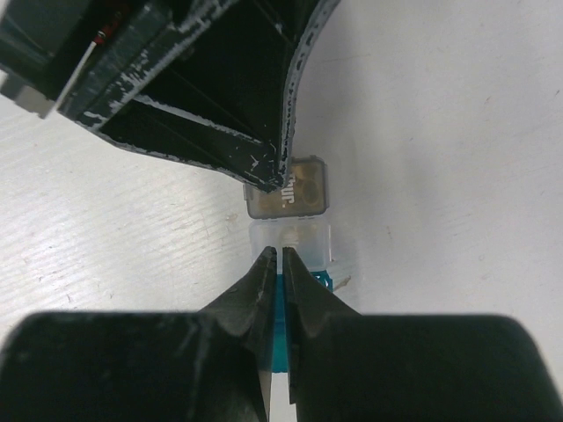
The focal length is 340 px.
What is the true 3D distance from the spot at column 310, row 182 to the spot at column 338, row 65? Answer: around 6 cm
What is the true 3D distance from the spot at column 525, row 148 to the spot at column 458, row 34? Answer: around 7 cm
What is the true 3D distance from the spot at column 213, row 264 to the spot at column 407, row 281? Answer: around 11 cm
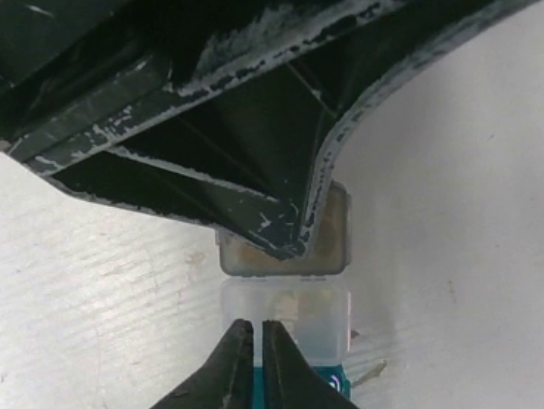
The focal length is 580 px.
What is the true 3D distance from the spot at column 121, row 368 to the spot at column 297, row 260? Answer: around 8 cm
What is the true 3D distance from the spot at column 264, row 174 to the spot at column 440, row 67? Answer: around 9 cm
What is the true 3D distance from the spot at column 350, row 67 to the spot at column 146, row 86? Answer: around 3 cm
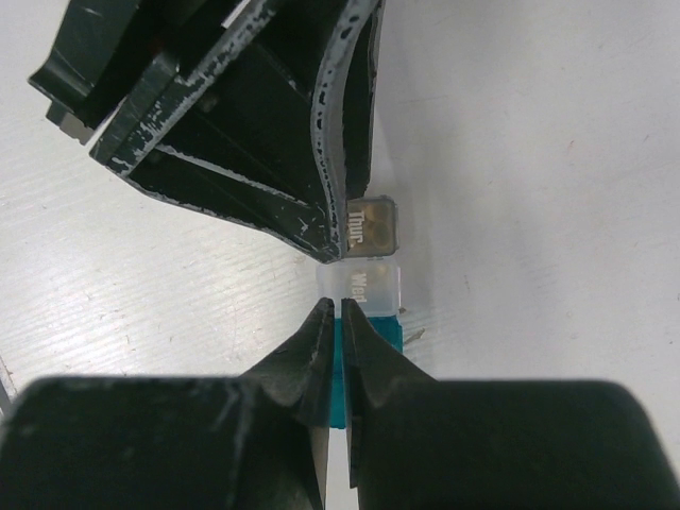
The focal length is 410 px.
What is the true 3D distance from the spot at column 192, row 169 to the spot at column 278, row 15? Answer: around 6 cm
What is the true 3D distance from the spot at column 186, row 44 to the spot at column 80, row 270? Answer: around 19 cm
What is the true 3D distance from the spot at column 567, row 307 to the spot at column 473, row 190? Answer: around 8 cm
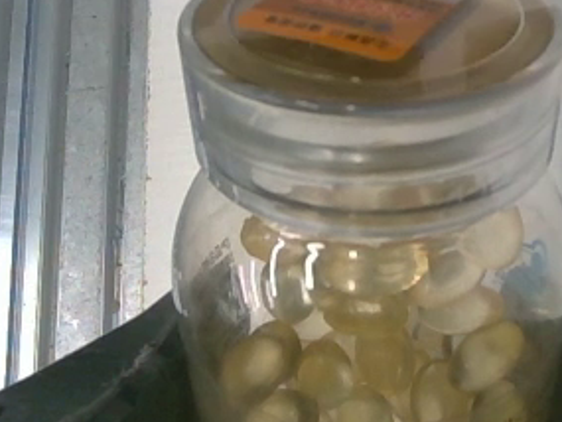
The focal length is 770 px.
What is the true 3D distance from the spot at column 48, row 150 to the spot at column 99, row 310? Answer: around 8 cm
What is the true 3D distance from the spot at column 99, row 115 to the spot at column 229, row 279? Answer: around 29 cm
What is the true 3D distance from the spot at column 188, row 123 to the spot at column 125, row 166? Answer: around 3 cm
